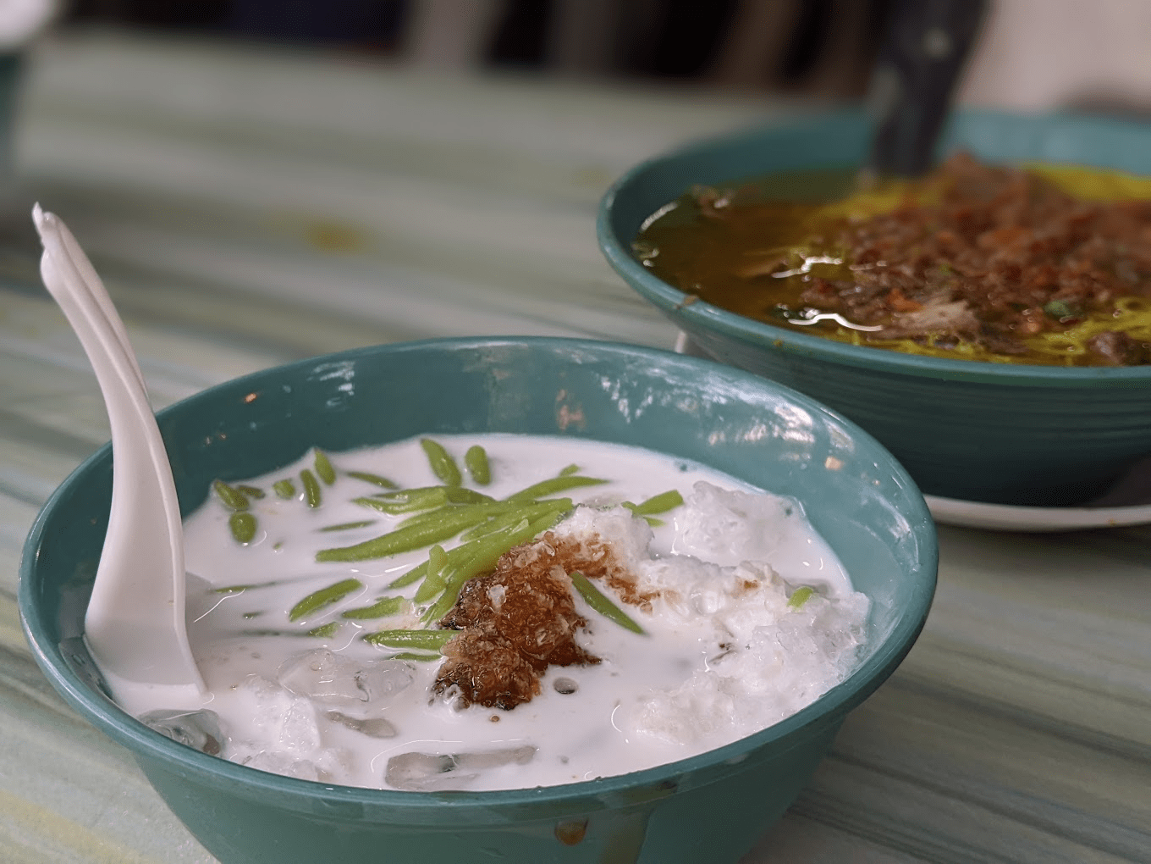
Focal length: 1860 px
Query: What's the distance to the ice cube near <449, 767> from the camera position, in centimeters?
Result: 32.5 cm
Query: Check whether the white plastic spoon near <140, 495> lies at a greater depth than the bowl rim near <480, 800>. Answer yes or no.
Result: Yes
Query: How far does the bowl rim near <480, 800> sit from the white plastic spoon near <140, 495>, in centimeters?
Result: 10.0 cm
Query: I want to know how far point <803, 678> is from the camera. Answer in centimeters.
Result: 33.9 cm
